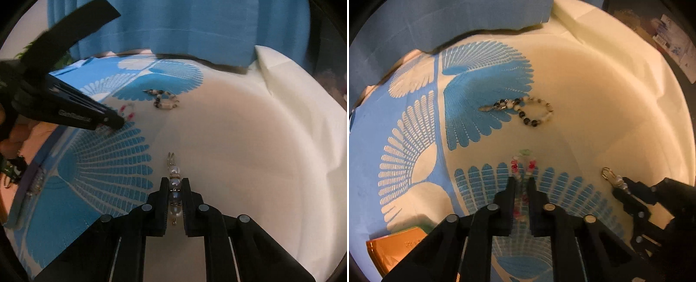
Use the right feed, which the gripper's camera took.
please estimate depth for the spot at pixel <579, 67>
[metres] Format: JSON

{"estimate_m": 0.205}

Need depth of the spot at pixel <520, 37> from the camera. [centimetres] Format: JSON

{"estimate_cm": 23.4}

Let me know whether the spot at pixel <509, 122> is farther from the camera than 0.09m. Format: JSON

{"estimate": true}

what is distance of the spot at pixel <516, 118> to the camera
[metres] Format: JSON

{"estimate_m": 0.156}

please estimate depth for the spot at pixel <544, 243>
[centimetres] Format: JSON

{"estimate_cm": 11.0}

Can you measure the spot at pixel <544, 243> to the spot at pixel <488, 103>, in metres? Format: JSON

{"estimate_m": 0.176}

